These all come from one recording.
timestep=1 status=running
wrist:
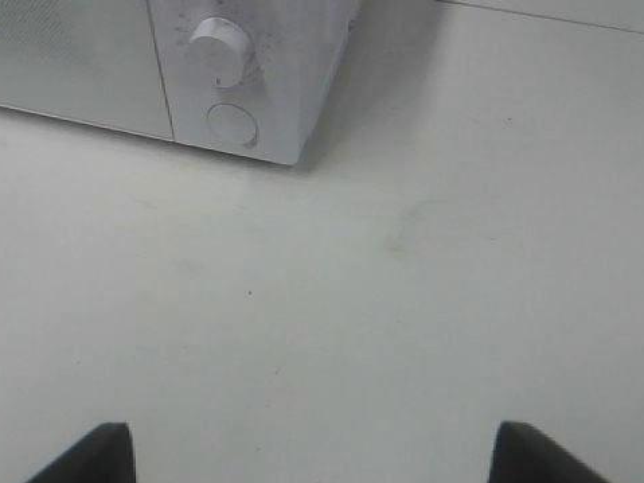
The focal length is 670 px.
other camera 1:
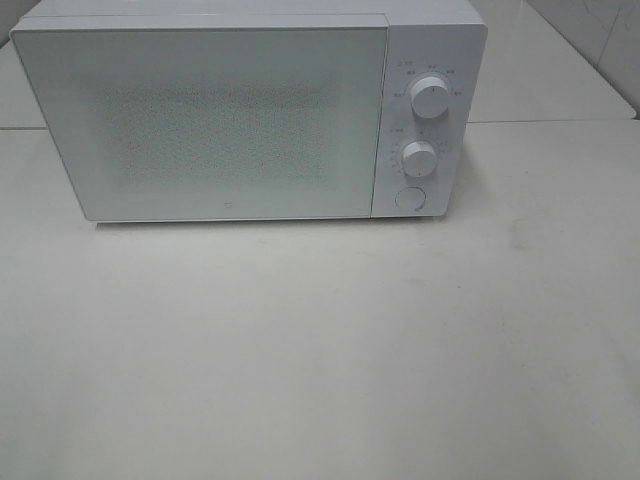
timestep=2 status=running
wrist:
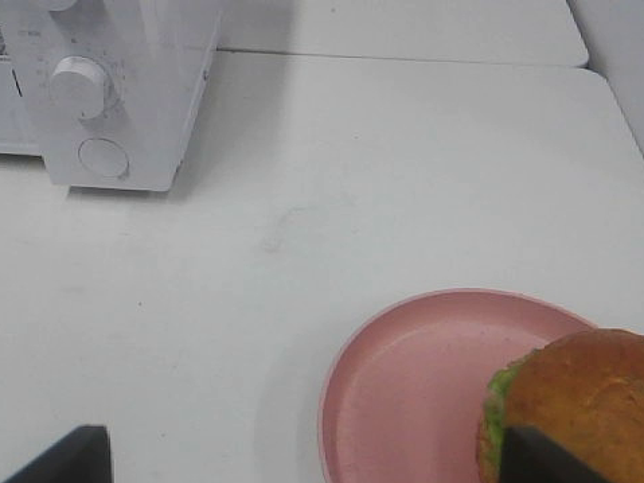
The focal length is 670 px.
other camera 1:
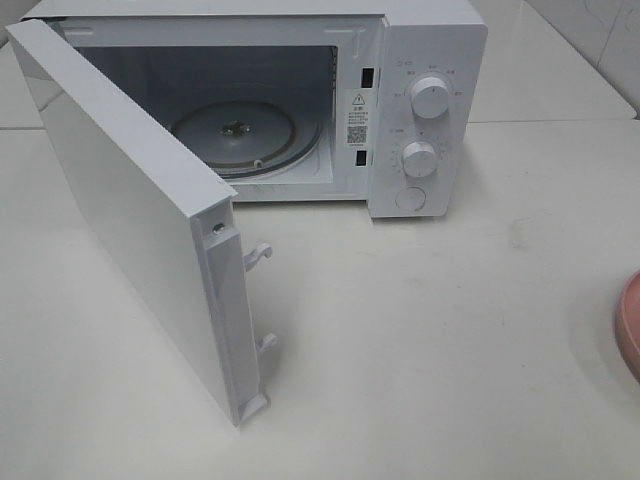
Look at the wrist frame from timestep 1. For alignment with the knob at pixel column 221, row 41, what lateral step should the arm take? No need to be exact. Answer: 4 centimeters to the left
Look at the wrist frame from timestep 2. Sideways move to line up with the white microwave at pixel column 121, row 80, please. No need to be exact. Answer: 12 centimeters to the left
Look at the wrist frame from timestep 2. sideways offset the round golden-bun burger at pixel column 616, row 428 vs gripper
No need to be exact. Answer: 13 centimeters to the right
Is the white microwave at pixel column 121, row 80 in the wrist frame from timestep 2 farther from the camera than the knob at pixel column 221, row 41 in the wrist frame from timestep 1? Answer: Yep
